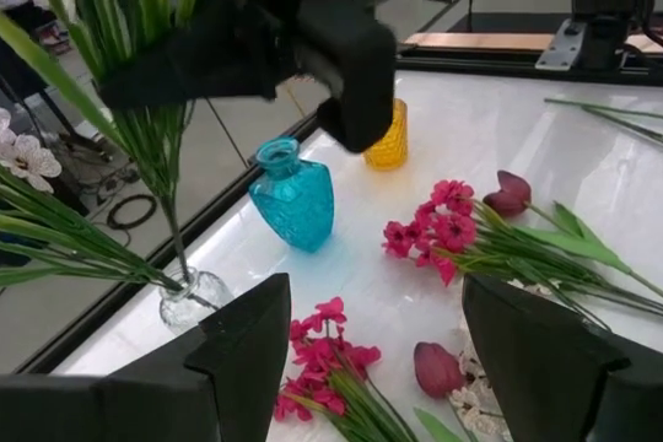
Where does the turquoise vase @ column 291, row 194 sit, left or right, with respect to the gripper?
Left, that's it.
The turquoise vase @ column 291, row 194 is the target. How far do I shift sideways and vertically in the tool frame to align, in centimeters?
Go 5.8 cm left and 5.5 cm down.
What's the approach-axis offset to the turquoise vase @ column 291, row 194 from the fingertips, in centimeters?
Roughly 29.8 cm.
